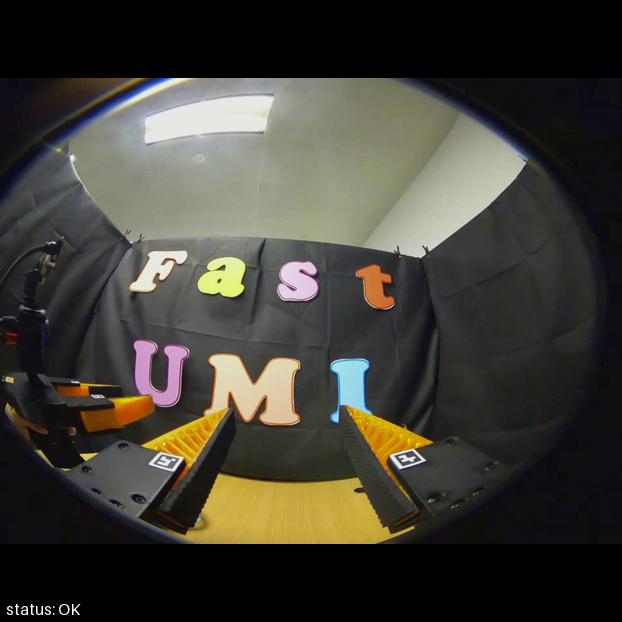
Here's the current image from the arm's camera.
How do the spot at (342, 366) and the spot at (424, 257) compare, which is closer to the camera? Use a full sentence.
Measured from the camera, the closer of the spot at (342, 366) and the spot at (424, 257) is the spot at (342, 366).
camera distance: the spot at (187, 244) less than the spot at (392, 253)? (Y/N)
Y
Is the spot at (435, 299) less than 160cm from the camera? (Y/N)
Y
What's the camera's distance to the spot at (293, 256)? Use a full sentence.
In this image, the depth of the spot at (293, 256) is roughly 103.5cm.
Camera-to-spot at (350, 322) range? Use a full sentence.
Seen from the camera, the spot at (350, 322) lies at a depth of 90.4cm.
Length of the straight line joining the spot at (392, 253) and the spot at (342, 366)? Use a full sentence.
The distance of the spot at (392, 253) from the spot at (342, 366) is about 84.0cm.
